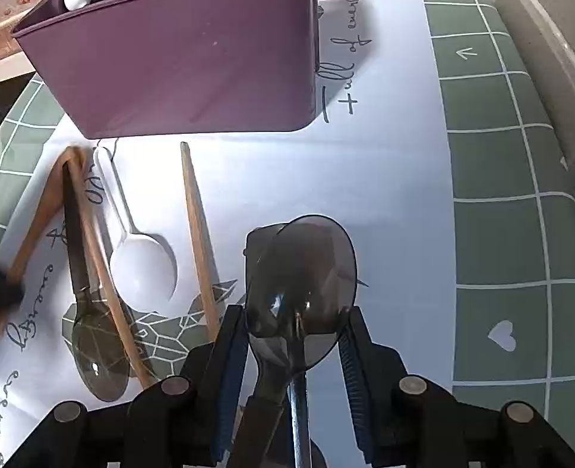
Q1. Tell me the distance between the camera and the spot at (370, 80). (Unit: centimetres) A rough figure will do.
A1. Approximately 23 centimetres.

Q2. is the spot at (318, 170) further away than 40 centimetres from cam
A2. No.

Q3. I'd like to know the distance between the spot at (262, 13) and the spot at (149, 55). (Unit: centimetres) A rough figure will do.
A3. Approximately 7 centimetres.

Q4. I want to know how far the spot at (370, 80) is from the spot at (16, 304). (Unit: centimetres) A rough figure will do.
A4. Approximately 28 centimetres.

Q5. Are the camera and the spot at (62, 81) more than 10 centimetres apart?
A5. Yes.

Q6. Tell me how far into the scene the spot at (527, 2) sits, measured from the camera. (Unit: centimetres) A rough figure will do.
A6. Approximately 20 centimetres.

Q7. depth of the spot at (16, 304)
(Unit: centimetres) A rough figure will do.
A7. Approximately 19 centimetres.

